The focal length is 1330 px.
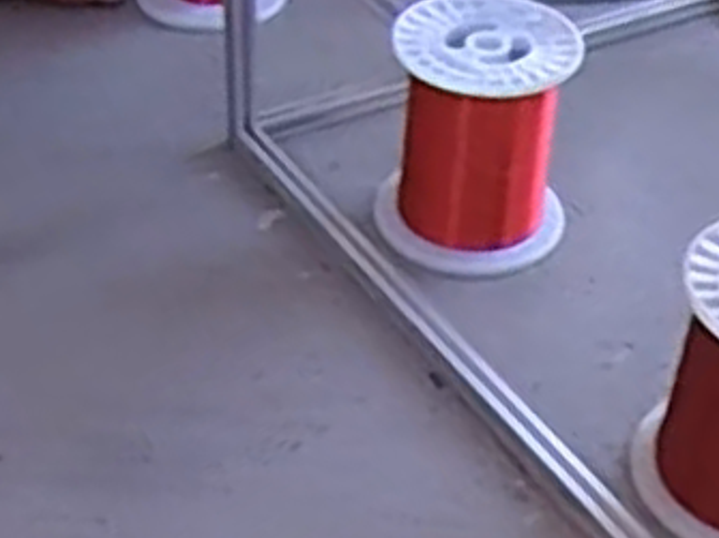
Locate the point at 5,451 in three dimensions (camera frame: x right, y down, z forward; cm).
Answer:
(-31.9, 16.4, 121.1)

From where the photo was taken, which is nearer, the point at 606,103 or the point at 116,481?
the point at 116,481

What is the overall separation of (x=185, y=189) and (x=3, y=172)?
0.22 meters

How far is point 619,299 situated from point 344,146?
384 mm

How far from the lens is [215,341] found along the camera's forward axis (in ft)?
4.42

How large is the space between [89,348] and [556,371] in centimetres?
46.5

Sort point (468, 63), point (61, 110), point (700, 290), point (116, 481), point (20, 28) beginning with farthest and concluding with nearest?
1. point (20, 28)
2. point (61, 110)
3. point (468, 63)
4. point (116, 481)
5. point (700, 290)

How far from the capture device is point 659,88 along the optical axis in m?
1.71

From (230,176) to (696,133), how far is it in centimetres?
56.9

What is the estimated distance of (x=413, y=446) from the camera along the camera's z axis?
1.24 m

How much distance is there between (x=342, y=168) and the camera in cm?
155.4

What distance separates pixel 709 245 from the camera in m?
1.11

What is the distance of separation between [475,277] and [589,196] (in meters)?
0.20

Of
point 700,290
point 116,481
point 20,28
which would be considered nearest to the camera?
point 700,290

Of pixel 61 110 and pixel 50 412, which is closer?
pixel 50 412

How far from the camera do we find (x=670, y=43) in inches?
70.34

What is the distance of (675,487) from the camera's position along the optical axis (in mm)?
1176

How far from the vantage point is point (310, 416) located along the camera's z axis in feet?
4.15

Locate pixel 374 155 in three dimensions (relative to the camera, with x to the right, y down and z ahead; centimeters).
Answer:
(1.8, -13.4, 156.0)

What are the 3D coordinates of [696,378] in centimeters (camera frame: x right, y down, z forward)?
(28.5, 9.2, 112.1)

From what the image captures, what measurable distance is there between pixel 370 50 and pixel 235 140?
0.785 ft

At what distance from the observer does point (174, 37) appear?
1.68m

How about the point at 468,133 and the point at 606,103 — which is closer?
the point at 468,133
